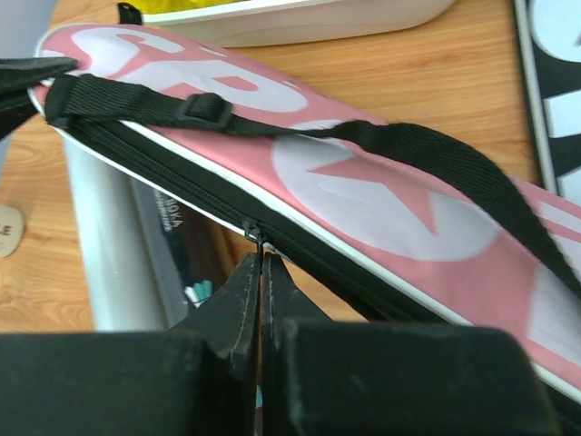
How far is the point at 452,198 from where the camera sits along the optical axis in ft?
0.512

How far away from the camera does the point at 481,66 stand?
0.314 m

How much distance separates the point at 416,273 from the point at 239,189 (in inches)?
2.61

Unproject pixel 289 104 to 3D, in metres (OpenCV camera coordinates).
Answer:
(-0.001, -0.055, 0.191)

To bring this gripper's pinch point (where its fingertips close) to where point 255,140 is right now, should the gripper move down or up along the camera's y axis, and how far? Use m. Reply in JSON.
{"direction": "up", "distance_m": 0.048}

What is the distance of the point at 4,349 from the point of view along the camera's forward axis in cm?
3.2

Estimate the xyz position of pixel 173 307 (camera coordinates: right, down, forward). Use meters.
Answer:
(-0.092, 0.070, 0.299)

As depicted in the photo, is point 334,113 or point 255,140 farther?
point 334,113

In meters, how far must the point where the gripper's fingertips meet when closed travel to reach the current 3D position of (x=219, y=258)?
0.174

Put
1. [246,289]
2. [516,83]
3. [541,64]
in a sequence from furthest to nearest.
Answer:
[516,83] > [541,64] > [246,289]

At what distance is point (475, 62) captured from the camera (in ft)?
1.041

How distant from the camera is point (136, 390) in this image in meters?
0.031

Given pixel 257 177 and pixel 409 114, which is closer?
pixel 257 177

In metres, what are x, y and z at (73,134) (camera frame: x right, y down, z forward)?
(-0.096, -0.037, 0.164)

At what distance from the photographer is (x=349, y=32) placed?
35.3 centimetres

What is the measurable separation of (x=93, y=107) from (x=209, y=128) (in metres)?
0.052

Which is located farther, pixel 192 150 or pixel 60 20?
pixel 60 20

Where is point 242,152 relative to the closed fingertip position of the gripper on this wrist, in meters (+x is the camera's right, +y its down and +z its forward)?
(-0.001, -0.042, 0.000)

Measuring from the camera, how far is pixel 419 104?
0.327 m

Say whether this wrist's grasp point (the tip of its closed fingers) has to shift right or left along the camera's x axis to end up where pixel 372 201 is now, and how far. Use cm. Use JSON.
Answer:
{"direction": "right", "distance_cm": 4.7}

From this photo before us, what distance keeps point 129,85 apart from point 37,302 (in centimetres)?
41.5

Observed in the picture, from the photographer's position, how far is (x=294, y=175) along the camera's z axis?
144 millimetres

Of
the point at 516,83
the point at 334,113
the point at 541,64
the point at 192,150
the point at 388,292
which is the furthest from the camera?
the point at 516,83

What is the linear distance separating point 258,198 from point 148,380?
0.357 feet

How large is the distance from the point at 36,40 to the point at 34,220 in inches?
14.07

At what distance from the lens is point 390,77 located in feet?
1.126

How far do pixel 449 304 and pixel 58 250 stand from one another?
484 millimetres
